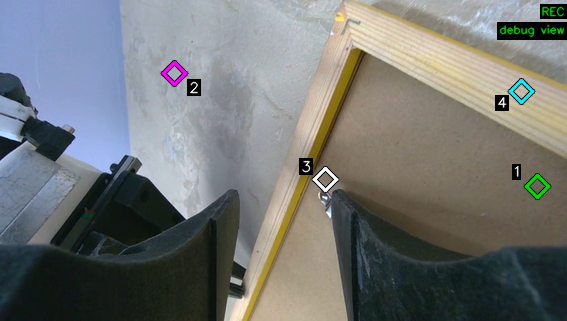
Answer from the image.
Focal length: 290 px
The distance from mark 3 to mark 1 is 3.9 inches.
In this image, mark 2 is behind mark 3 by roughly 5.9 inches.
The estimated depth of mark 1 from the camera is 3.8 inches.
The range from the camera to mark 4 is 3.5 inches.
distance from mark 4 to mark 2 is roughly 12.5 inches
